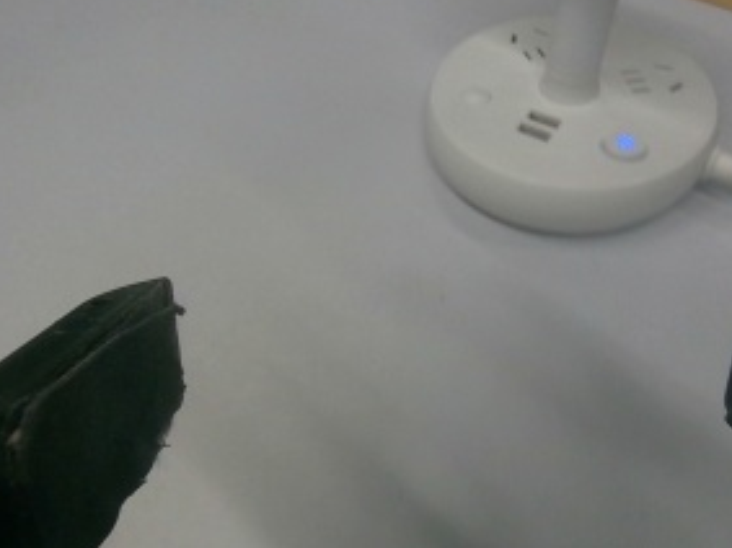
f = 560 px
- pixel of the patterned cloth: not in the image
- nearer the camera, the spot at pixel x=350, y=275 or the spot at pixel x=637, y=21: spot at pixel x=350, y=275
- d(the spot at pixel x=360, y=301, the spot at pixel x=490, y=156) (millimetres): 73
